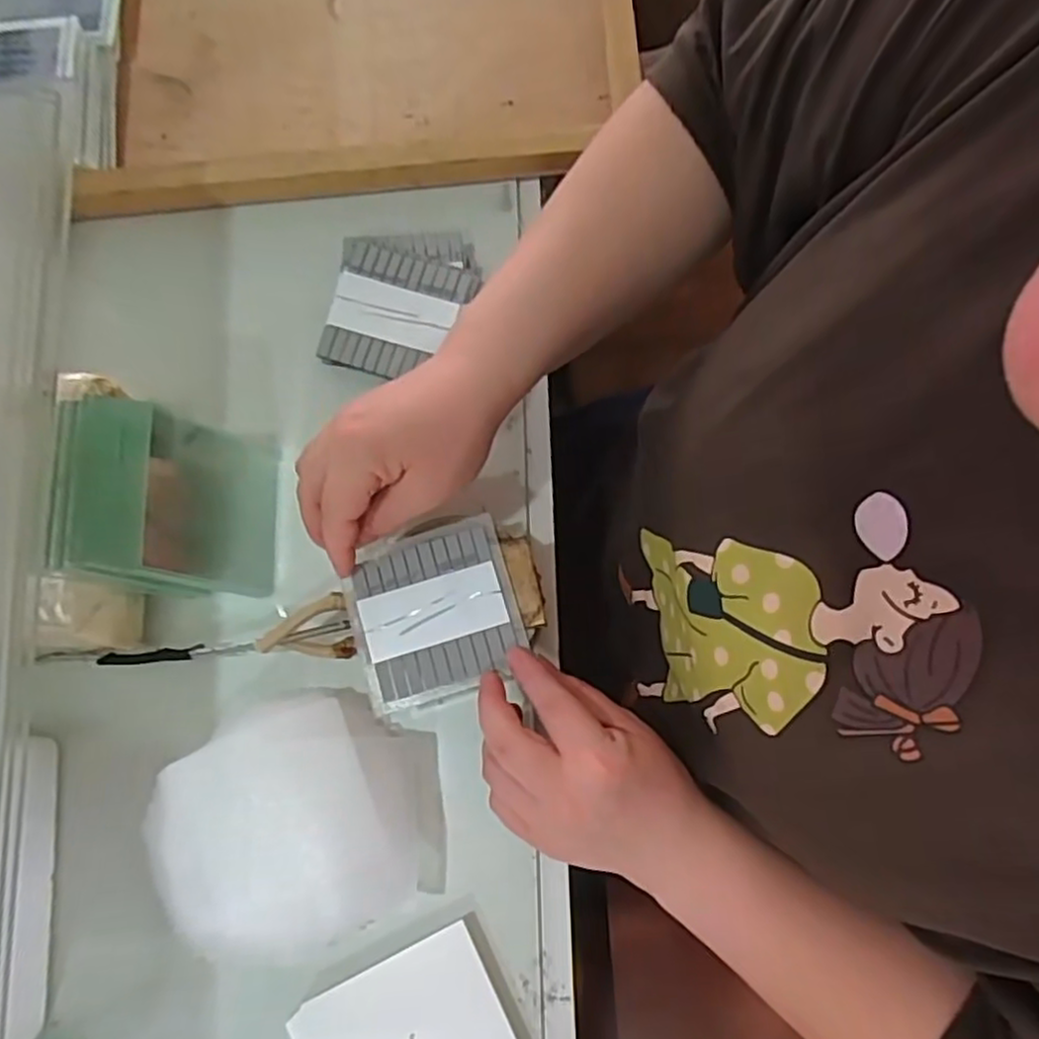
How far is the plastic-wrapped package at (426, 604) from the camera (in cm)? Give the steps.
Edges: (409, 536), (458, 696)
Actual span ≈ 9.1 cm
Span in pixels = sqrt((458 - 409)^2 + (696 - 536)^2) = 167 px
Focal length ≈ 710 px
Distance = focal length * actual span / span in pixels = 710 * 9.1 / 167 = 38.7 cm
